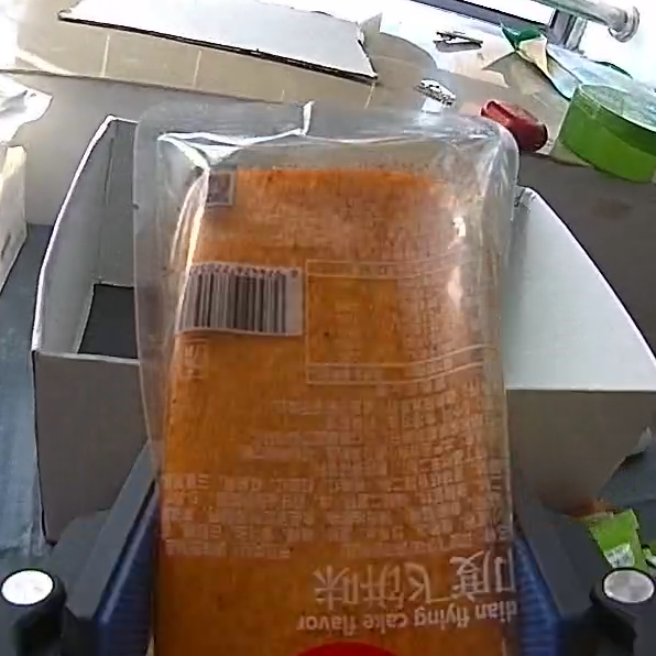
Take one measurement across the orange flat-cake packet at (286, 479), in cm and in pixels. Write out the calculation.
Physical size ≈ 5.2 cm
Edge pixels: (161, 481), (506, 478)
Apparent size = √((506 - 161)² + (481 - 478)²) = 345 px
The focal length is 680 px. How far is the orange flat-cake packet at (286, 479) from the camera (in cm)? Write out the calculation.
Distance from the camera = focal length × physical size / apparent size = 680 × 5.2 / 345 = 10.2 cm
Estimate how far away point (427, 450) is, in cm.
9.9
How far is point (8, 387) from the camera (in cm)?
33.9
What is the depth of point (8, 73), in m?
0.402
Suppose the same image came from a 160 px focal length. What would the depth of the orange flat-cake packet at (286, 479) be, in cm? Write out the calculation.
Distance from the camera = focal length × physical size / apparent size = 160 × 5.2 / 345 = 2.4 cm
